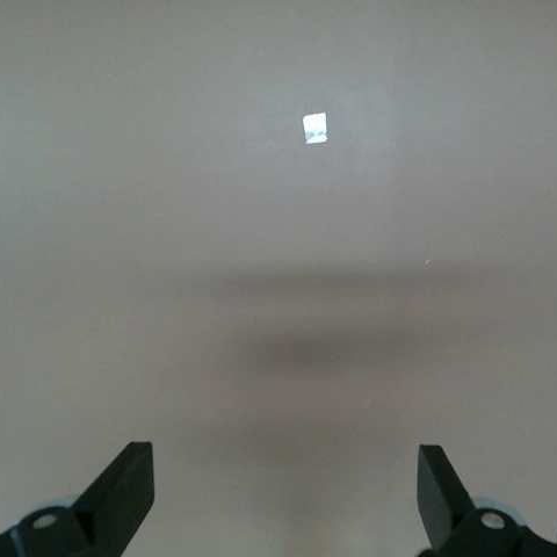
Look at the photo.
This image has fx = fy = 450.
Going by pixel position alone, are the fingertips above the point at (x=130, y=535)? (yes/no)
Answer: Yes.
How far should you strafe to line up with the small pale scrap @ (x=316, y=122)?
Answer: 0.010 m right, roughly.
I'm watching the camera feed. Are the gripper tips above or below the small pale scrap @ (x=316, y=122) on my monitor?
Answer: In the picture, the gripper tips are below the small pale scrap @ (x=316, y=122).
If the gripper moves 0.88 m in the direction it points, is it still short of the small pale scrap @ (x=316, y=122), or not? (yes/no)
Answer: no
